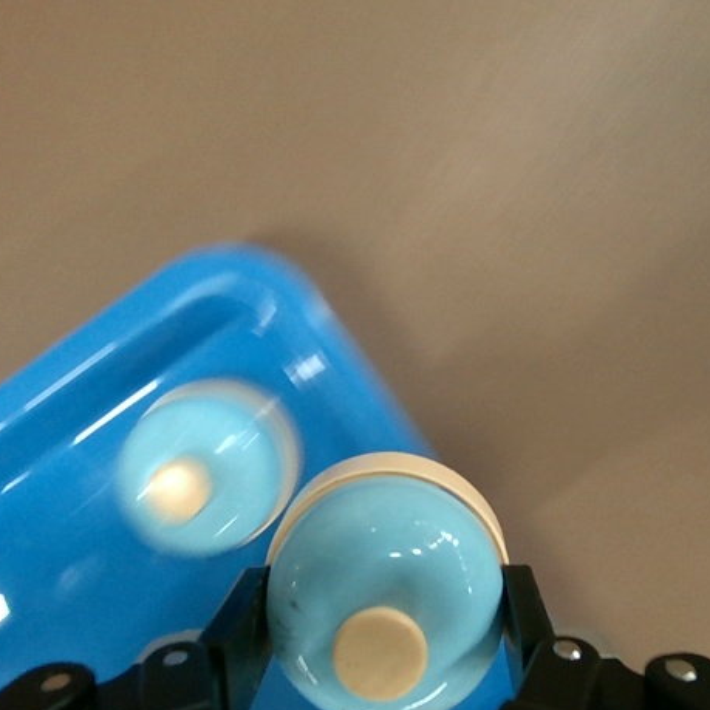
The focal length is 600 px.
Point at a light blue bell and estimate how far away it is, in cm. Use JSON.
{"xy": [385, 596], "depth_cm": 12.4}
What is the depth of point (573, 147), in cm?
22.9
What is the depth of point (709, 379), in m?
0.239
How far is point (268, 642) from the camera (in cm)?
14.6
